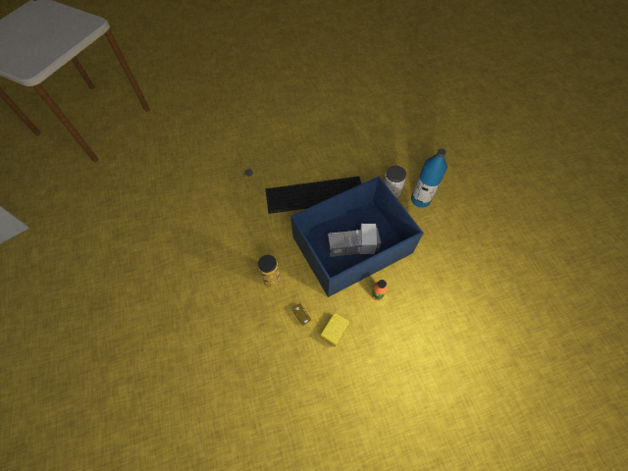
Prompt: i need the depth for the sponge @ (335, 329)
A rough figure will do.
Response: Maybe 1.3 m.

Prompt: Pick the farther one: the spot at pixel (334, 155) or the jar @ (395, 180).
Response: That's the spot at pixel (334, 155).

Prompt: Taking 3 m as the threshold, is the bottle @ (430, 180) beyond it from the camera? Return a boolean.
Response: False

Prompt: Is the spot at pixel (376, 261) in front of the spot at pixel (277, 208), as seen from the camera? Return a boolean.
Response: True

